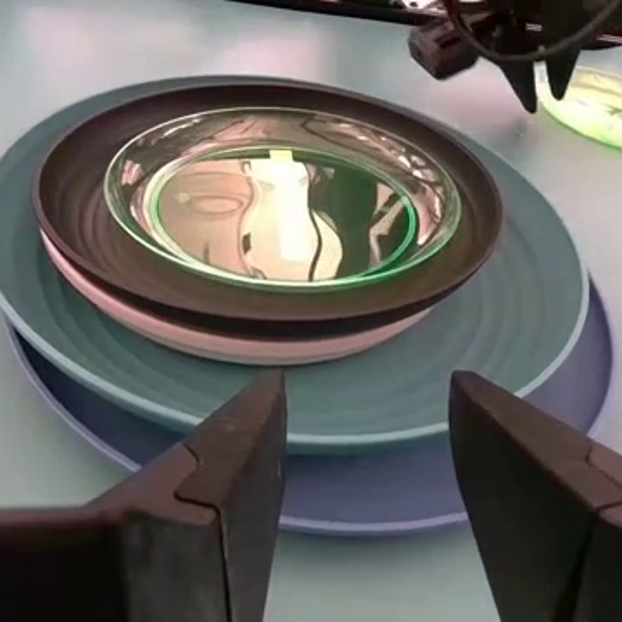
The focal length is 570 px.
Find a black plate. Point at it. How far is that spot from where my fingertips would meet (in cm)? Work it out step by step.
Where the fingertips would meet: pixel (374, 409), depth ≈ 10.9 cm
Black plate: pixel (194, 301), depth ≈ 19.2 cm
Ahead = object depth − fingertip depth = 19.2 − 10.9 = 8.3 cm
Right of the fingertips ≈ -5.3 cm
Down from the fingertips ≈ -2.3 cm
Distance = √(ahead² + right² + down²) = √(8.3² + (-5.3)² + (-2.3)²) = 10.1 cm
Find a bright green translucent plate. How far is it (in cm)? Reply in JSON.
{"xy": [617, 111], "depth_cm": 49.1}
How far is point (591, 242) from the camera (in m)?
0.345
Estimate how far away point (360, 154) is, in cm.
29.2
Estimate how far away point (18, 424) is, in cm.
20.2
